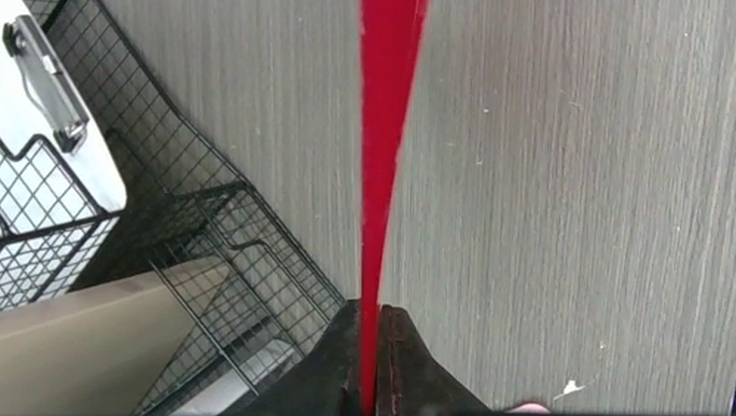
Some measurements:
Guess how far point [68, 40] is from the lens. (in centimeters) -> ~52.4 cm
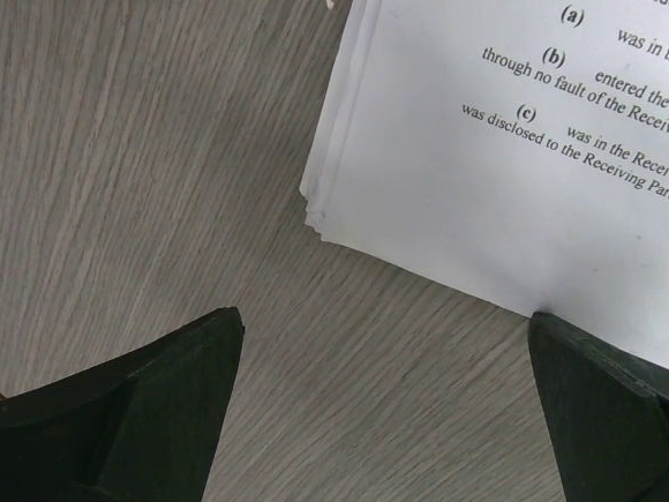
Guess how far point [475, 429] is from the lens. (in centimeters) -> ~17.4 cm
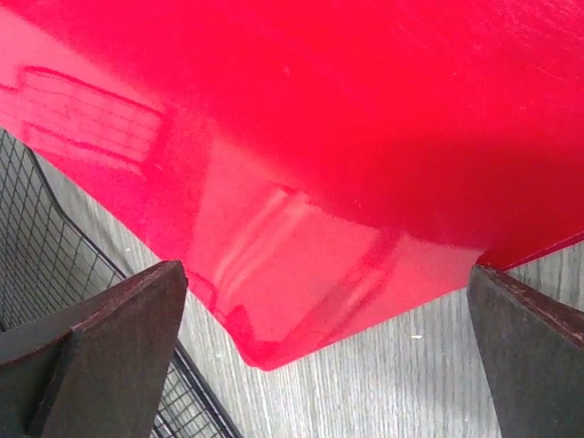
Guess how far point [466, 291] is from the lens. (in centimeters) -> ~15.3 cm
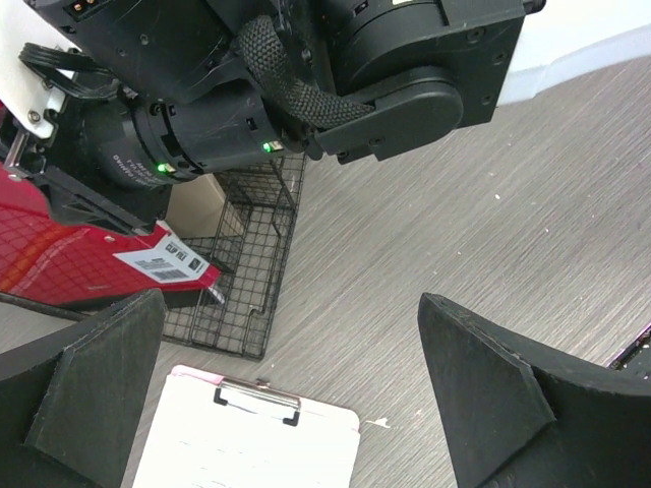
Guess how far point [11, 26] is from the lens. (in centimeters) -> ~17.5 cm
